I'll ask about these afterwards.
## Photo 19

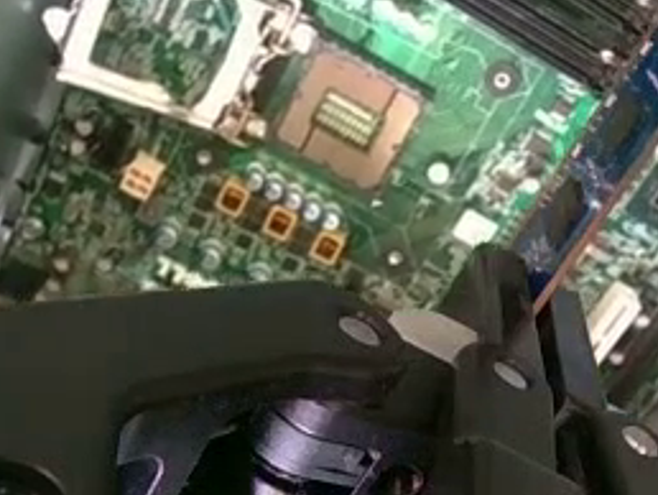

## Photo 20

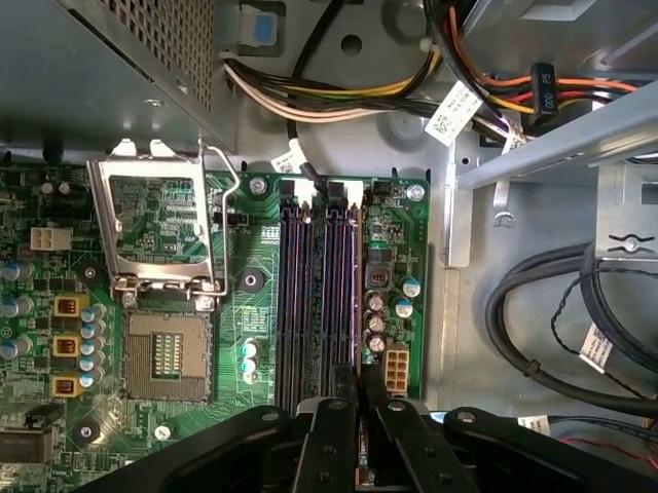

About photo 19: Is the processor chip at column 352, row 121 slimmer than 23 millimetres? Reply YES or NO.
NO
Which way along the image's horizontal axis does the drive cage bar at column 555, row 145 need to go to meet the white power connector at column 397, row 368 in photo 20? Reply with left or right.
left
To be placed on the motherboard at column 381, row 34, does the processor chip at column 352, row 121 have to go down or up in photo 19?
up
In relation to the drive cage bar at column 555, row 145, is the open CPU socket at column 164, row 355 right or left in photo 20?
left
